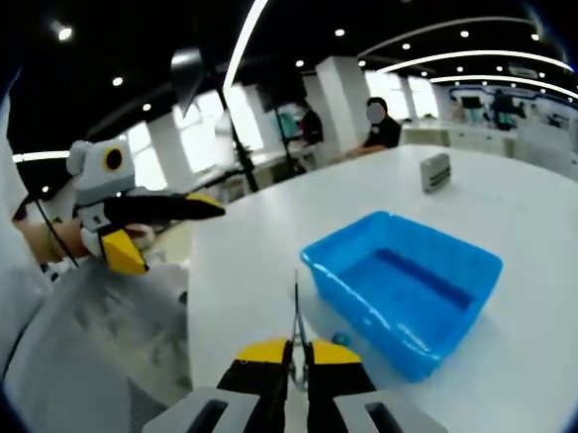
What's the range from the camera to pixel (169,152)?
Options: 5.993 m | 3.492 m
3.492 m
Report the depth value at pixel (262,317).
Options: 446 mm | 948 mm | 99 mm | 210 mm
210 mm
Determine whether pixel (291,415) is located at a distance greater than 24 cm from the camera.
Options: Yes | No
No
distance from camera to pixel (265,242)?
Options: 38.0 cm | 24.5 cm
38.0 cm
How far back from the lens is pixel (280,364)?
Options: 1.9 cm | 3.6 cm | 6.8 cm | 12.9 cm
6.8 cm
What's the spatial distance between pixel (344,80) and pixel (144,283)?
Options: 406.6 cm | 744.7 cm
406.6 cm
